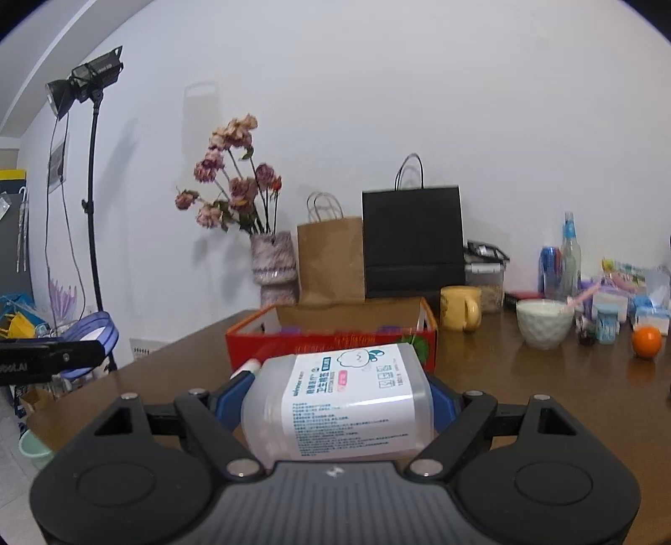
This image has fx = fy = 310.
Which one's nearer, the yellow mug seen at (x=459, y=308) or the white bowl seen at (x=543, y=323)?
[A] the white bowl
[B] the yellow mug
[A] the white bowl
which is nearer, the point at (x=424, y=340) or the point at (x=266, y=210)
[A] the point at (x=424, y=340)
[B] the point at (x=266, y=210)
[A] the point at (x=424, y=340)
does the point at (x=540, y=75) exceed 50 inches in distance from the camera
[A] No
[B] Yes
[A] No
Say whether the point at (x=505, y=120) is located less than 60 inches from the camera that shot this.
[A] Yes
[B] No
[A] Yes
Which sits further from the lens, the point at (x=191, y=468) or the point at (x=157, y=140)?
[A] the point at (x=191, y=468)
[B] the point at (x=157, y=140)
[B] the point at (x=157, y=140)
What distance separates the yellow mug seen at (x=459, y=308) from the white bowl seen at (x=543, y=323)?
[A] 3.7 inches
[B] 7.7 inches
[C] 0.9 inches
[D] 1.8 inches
[B] 7.7 inches
